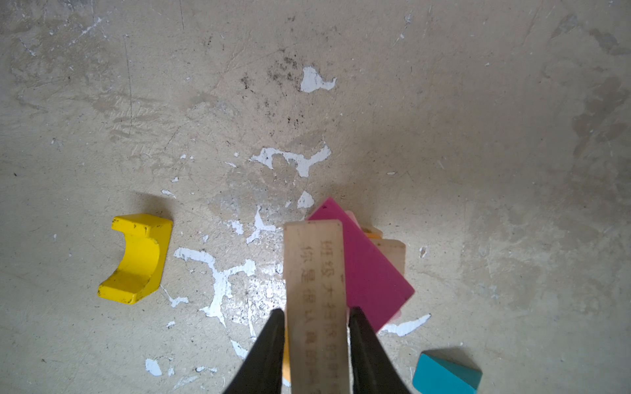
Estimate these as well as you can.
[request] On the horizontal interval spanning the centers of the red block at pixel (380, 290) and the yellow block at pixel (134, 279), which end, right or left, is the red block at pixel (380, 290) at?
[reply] right
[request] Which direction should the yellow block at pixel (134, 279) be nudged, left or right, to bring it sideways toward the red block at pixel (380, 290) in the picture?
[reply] right
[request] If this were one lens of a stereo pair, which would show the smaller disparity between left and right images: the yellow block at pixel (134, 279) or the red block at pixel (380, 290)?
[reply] the yellow block
